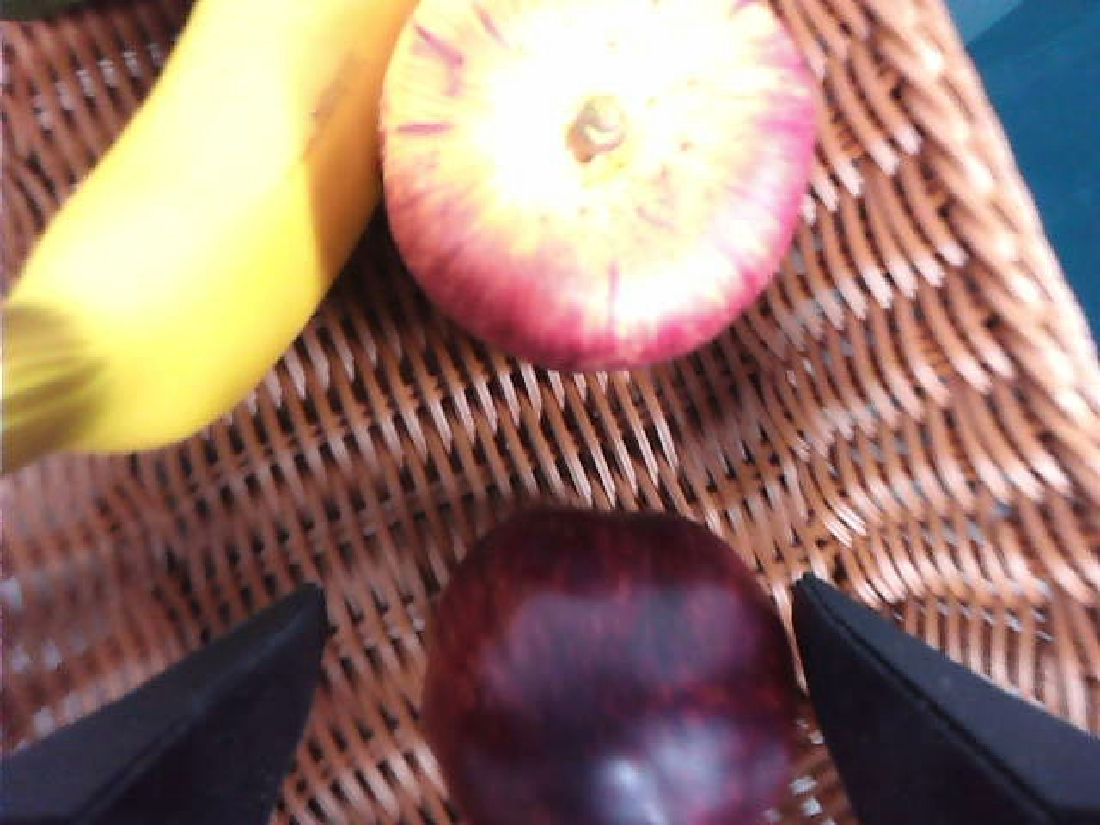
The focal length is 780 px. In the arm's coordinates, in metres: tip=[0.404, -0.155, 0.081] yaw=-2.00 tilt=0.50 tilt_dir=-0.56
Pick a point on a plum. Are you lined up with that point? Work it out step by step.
Plum: pixel (604, 669)
Where the gripper would land: (569, 601)
Gap right in the picture ≈ 0.004 m
Gap up in the picture ≈ -0.008 m
Picture right, in the arm's axes = (cos(yaw), sin(yaw)) = (cos(-2.00), sin(-2.00)) = (-0.416, -0.909)
Picture up, in the arm's axes = (-sin(yaw), cos(yaw)) = (0.909, -0.416)
Move = gap right · picture right + gap up · picture up = 0.004 · (-0.416, -0.909) + (-0.008) · (0.909, -0.416) = (-0.009, 0.000) m
New position = tip + move = (0.404, -0.155) + (-0.009, 0.000) = (0.395, -0.155) m
Distance to move = √((-0.009)² + 0.000²) = 0.009 m
Lined up (within 0.02 m)? 0.009 < 0.02, so yes
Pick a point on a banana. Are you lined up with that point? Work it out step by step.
Banana: pixel (188, 243)
Where the gripper would land: (569, 601)
Gap right in the picture ≈ -0.054 m
Gap up in the picture ≈ 0.050 m
Picture right, in the arm's axes = (cos(yaw), sin(yaw)) = (cos(-2.00), sin(-2.00)) = (-0.416, -0.909)
Picture up, in the arm's axes = (-sin(yaw), cos(yaw)) = (0.909, -0.416)
Move = gap right · picture right + gap up · picture up = -0.054 · (-0.416, -0.909) + 0.050 · (0.909, -0.416) = (0.068, 0.028) m
New position = tip + move = (0.404, -0.155) + (0.068, 0.028) = (0.472, -0.127) m
Distance to move = √(0.068² + 0.028²) = 0.074 m
Lined up (within 0.02 m)? 0.074 ≥ 0.02, so no
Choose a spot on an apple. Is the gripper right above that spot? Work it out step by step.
Apple: pixel (593, 172)
Where the gripper would land: (569, 601)
Gap right in the picture ≈ 0.002 m
Gap up in the picture ≈ 0.063 m
Picture right, in the arm's axes = (cos(yaw), sin(yaw)) = (cos(-2.00), sin(-2.00)) = (-0.416, -0.909)
Picture up, in the arm's axes = (-sin(yaw), cos(yaw)) = (0.909, -0.416)
Move = gap right · picture right + gap up · picture up = 0.002 · (-0.416, -0.909) + 0.063 · (0.909, -0.416) = (0.056, -0.028) m
New position = tip + move = (0.404, -0.155) + (0.056, -0.028) = (0.460, -0.183) m
Distance to move = √(0.056² + (-0.028)²) = 0.063 m
Lined up (within 0.02 m)? 0.063 ≥ 0.02, so no
